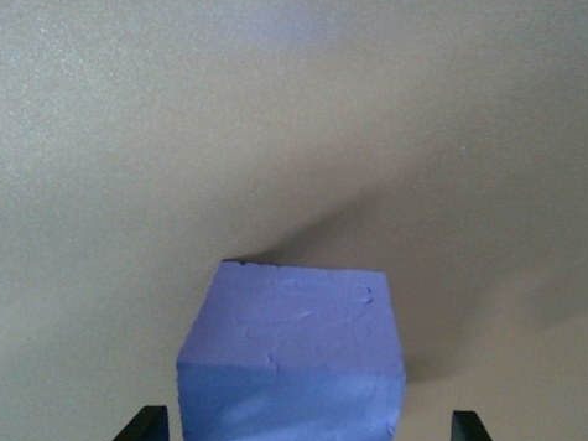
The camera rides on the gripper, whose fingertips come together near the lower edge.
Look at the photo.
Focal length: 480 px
Distance between end-effector fingertips and the soft-edged purple foam cube at (291,372)?
A) 0.049 meters
B) 0.074 meters
C) 0.113 meters
D) 0.032 meters
A) 0.049 meters
